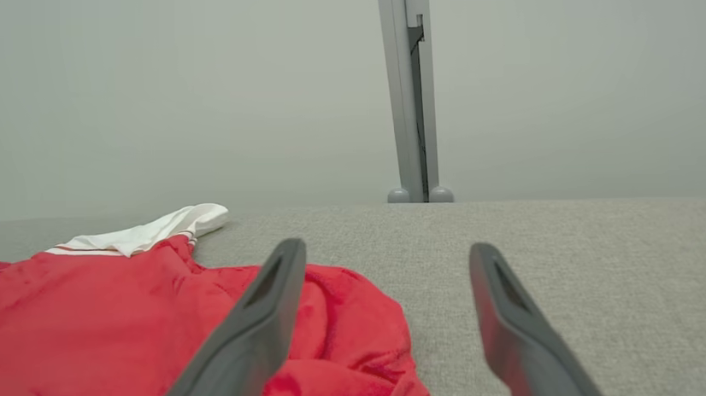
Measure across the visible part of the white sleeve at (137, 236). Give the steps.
Actual size: about 13.3 cm
Edge pixels: (80, 251), (226, 214)
Size in pixels = sqrt((226 - 80)^2 + (251 - 214)^2) = 151 px
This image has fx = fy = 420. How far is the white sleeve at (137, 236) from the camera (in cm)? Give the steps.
Depth = focal length * actual size / size in pixels = 420 * 13.3 / 151 = 37.0 cm
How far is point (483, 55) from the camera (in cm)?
56.6
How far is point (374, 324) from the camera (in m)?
0.208
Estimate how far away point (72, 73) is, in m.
0.695
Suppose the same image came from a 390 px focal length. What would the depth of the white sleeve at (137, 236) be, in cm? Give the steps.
Depth = focal length * actual size / size in pixels = 390 * 13.3 / 151 = 34.4 cm
